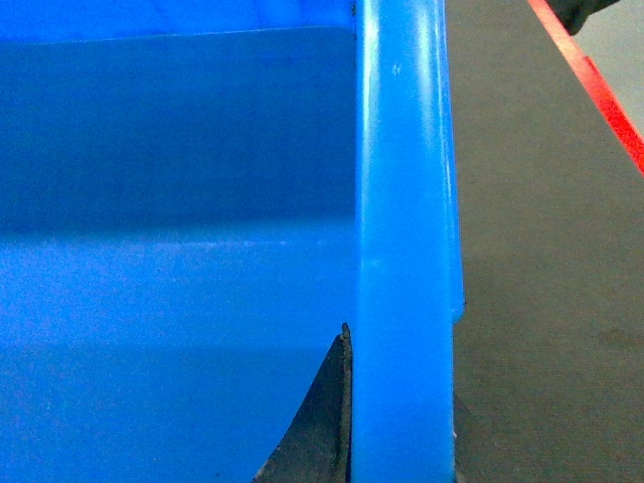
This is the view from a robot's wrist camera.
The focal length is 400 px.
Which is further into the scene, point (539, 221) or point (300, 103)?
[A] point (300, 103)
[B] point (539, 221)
B
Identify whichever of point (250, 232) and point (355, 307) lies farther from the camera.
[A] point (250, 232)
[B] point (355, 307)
A
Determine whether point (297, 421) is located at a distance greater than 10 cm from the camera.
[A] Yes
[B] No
B
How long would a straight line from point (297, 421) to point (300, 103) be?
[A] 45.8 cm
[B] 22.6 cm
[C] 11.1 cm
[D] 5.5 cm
B
